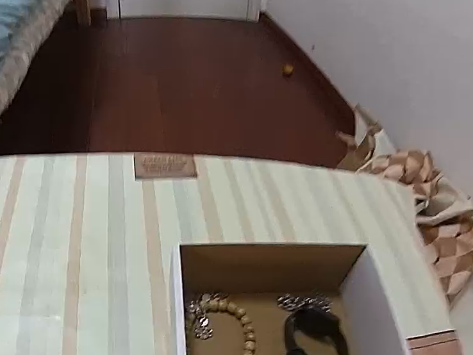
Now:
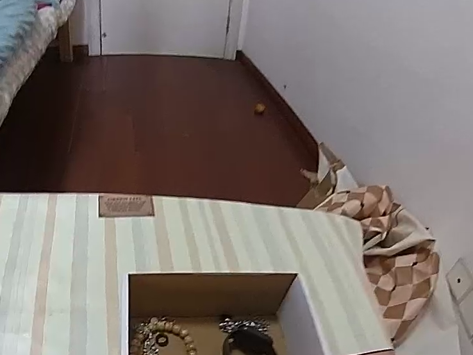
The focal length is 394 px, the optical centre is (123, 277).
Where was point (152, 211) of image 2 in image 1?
[194, 173]
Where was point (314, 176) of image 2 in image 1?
[351, 139]
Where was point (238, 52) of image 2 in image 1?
[261, 14]
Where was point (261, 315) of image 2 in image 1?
[322, 291]
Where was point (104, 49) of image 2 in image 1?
[123, 12]
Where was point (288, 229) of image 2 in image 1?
[343, 193]
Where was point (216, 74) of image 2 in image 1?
[239, 35]
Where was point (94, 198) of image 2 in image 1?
[129, 159]
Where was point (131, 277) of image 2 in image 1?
[182, 248]
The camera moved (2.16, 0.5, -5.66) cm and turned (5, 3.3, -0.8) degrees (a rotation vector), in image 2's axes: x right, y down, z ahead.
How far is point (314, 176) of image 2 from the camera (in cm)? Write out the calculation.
Match in image 1: (351, 139)
Lens distortion: too large to triangulate
Depth by eye ≈ 104.0 cm
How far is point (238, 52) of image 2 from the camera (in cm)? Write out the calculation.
Match in image 1: (261, 14)
Lens distortion: too large to triangulate
Depth by eye ≈ 218.5 cm
